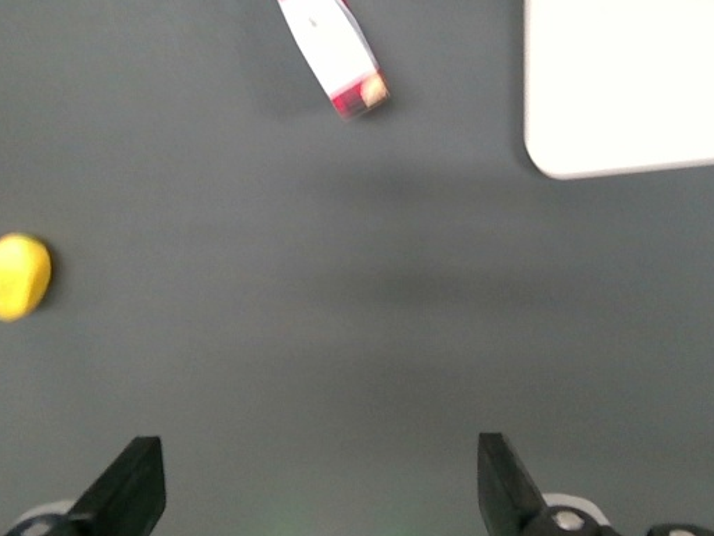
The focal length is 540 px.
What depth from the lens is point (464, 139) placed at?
496 mm

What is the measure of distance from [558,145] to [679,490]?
414mm

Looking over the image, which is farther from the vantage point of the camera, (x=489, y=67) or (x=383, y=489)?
(x=383, y=489)

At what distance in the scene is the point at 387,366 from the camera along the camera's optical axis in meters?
0.562

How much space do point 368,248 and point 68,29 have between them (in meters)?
0.331

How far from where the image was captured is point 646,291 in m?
0.528

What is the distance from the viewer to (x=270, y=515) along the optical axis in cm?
62.5

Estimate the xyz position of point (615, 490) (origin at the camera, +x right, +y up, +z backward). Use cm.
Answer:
(28.9, -24.9, -60.2)

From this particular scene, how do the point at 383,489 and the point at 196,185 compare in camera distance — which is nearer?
the point at 196,185

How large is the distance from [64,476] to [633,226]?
0.666 metres

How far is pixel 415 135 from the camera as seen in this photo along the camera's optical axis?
495 millimetres

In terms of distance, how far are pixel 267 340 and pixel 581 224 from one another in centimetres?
33.0

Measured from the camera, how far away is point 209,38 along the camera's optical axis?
462 millimetres

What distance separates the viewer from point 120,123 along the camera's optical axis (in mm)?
496

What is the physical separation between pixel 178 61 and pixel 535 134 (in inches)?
12.80

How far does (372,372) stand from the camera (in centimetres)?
56.4

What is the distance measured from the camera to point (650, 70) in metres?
0.469

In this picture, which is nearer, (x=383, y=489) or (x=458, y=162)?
(x=458, y=162)

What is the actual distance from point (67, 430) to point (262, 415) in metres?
0.218

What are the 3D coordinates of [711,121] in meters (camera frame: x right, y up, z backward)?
(0.317, 0.131, -0.478)

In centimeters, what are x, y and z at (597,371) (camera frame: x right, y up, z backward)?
(24.8, -10.6, -55.5)
